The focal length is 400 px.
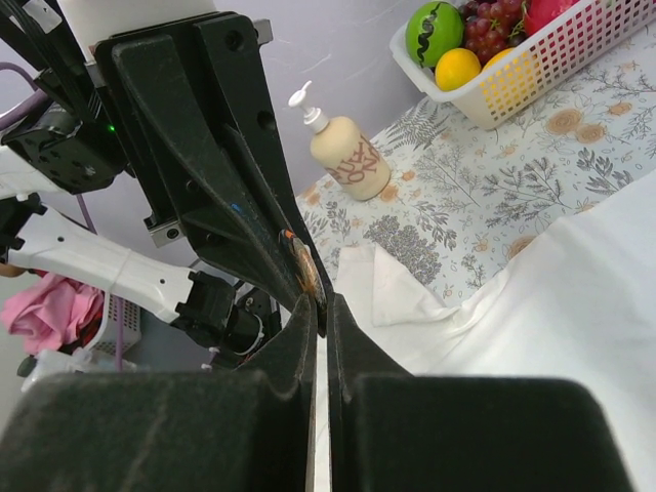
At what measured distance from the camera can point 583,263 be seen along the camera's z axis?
375 millimetres

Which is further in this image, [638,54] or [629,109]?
[638,54]

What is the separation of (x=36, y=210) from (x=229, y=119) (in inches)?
15.75

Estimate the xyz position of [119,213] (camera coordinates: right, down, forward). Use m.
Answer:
(-0.413, -0.073, 0.791)

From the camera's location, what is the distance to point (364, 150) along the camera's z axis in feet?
1.909

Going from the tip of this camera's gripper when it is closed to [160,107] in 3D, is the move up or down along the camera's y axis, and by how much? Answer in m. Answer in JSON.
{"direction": "up", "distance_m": 0.073}

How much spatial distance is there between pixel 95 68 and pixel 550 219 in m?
0.429

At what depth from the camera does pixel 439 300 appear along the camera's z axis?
1.502 ft

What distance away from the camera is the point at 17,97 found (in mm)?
625

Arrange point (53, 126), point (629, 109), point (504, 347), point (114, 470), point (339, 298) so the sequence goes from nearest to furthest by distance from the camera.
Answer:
point (114, 470) < point (339, 298) < point (53, 126) < point (504, 347) < point (629, 109)

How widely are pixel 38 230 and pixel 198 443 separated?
517 mm

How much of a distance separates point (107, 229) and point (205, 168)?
2.506 ft

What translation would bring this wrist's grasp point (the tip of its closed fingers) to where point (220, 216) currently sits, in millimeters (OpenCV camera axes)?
(-48, -35, 36)

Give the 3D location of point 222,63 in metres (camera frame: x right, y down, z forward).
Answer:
(-0.042, -0.074, 0.158)

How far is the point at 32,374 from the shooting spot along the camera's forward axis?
0.697m

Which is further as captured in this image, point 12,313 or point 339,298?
point 12,313

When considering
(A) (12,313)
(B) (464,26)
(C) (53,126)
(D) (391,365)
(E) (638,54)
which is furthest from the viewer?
(A) (12,313)

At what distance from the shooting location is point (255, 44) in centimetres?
16.3

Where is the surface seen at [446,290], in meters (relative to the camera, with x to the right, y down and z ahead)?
(0.135, 0.046, 0.460)

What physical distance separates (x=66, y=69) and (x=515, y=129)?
497mm

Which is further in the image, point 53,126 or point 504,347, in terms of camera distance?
point 504,347

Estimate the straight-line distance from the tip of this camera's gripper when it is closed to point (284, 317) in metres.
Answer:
0.474

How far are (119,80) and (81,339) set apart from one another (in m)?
0.812

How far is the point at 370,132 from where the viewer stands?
784mm

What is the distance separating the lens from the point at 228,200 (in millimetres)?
158

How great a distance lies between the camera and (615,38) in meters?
0.475

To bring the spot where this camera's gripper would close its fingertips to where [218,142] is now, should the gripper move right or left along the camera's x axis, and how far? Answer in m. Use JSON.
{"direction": "left", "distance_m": 0.044}
